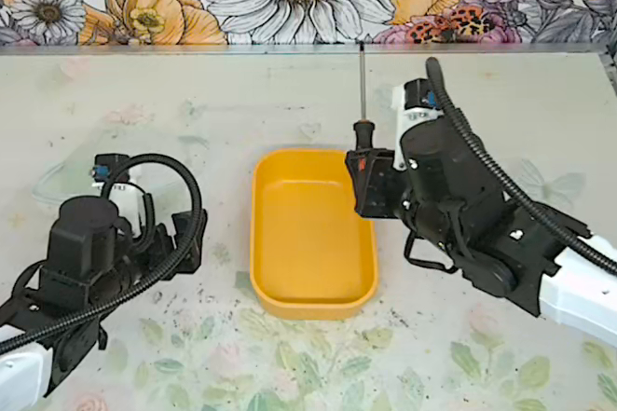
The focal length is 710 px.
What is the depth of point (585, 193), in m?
1.059
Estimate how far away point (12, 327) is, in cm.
61.1
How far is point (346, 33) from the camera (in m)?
1.261
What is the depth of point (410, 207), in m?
0.675
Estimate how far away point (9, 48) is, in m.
1.282
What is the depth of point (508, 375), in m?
0.879
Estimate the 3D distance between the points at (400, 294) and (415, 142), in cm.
39.7
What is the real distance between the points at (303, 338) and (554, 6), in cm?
72.6
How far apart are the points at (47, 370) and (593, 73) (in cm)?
101.9
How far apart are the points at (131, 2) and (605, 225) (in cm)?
82.2
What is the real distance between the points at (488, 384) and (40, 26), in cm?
91.1
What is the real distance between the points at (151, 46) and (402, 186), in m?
0.705
